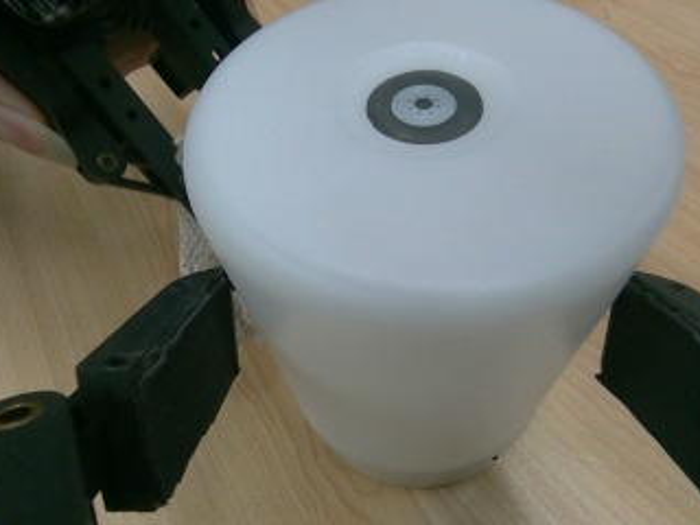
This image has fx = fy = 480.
In camera coordinates, the spot at (x=517, y=92) has a depth of 0.07 m.
In camera coordinates, the spot at (x=270, y=370) has a depth of 0.18 m.
In camera coordinates, the spot at (x=453, y=119) has a depth of 0.07 m.
In camera coordinates, the spot at (x=364, y=348) has a depth of 0.07 m.
In camera coordinates, the spot at (x=362, y=399) has a depth of 0.10 m.
